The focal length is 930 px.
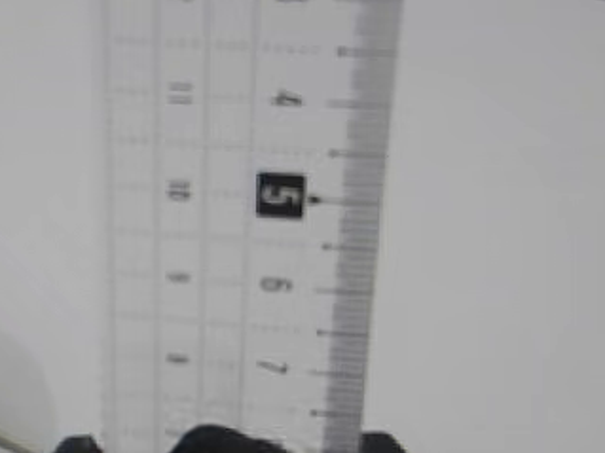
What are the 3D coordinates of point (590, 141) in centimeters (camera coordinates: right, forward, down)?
(15.1, 51.0, -4.5)

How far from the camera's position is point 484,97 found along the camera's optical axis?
54.5 cm

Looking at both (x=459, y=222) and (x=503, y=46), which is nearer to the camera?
(x=459, y=222)

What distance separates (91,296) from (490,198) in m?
0.20

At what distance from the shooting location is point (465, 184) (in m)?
0.46

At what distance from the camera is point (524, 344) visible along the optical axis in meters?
0.35

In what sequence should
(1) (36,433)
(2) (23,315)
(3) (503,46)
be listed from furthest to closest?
(3) (503,46)
(2) (23,315)
(1) (36,433)

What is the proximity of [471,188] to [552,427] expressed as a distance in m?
0.16

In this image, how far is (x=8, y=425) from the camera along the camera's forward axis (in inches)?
11.42

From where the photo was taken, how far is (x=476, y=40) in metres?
0.62

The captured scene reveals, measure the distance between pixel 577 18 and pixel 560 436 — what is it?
430 millimetres

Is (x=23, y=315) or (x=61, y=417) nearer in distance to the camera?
(x=61, y=417)

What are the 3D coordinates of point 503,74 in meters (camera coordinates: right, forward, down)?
(0.119, 0.575, -0.090)

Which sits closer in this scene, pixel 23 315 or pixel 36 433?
pixel 36 433

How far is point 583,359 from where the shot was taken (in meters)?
0.35

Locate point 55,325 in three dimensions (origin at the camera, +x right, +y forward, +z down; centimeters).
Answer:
(-9.0, 33.5, 3.6)

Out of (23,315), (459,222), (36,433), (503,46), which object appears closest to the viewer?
(36,433)

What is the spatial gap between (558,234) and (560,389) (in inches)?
4.25

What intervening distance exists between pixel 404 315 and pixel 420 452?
0.07m

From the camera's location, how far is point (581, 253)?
0.41 meters

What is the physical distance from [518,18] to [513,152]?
0.20 meters

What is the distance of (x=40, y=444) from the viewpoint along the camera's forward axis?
0.936 ft

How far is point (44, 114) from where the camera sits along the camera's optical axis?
475mm
